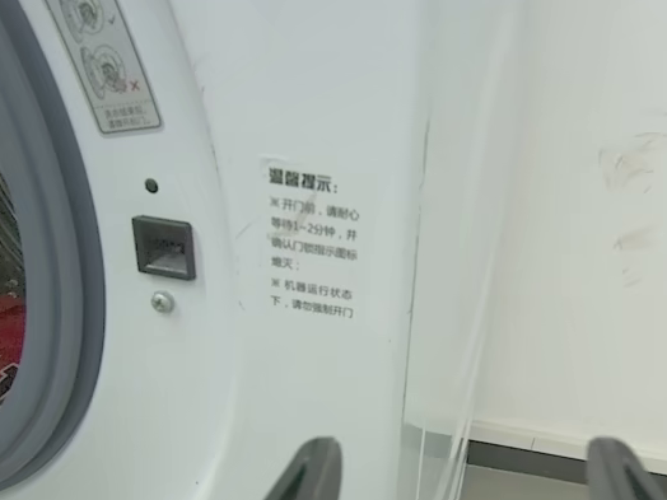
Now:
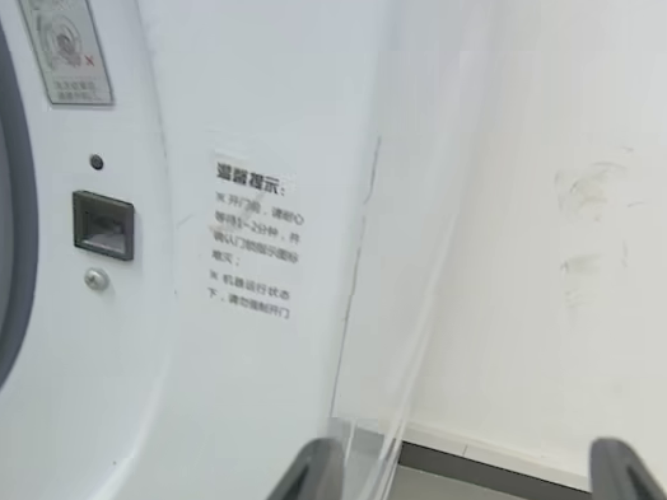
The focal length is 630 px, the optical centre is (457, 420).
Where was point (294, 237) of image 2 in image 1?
[351, 233]
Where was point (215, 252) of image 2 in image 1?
[275, 259]
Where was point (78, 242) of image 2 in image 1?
[141, 267]
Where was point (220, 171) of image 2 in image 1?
[272, 176]
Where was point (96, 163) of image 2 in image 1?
[151, 186]
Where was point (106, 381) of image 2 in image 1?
[180, 402]
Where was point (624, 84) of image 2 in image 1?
[661, 49]
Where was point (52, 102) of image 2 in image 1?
[103, 131]
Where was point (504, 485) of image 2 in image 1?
[575, 475]
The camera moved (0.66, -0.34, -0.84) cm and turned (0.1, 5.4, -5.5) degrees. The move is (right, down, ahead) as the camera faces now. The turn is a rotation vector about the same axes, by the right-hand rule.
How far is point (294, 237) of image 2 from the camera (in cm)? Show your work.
Match in image 1: (351, 233)
Lens distortion: small
With the camera's turn undone = (351, 233) rotated by (-0.1, -5.4, 5.5) degrees = (308, 218)
Shift in y = 218 − 237 = -19 px
Pixels from centre = 218 − 420 = -202 px
Depth = (focal length × move down − pixels from centre × move ahead) ÷ shift = (630 × (-0.34) − (-202) × (-0.84)) ÷ (-19) = (-214.2 − 169.68) ÷ (-19) = -383.88 ÷ (-19) = 20.2 cm
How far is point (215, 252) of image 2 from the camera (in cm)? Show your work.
Match in image 1: (275, 259)
Lens distortion: small
With the camera's turn undone = (275, 259) rotated by (-0.1, -5.4, 5.5) degrees = (226, 235)
Shift in y = 235 − 252 = -17 px
Pixels from centre = 235 − 420 = -185 px
Depth = (focal length × move down − pixels from centre × move ahead) ÷ shift = (630 × (-0.34) − (-185) × (-0.84)) ÷ (-17) = (-214.2 − 155.4) ÷ (-17) = -369.6 ÷ (-17) = 21.7 cm
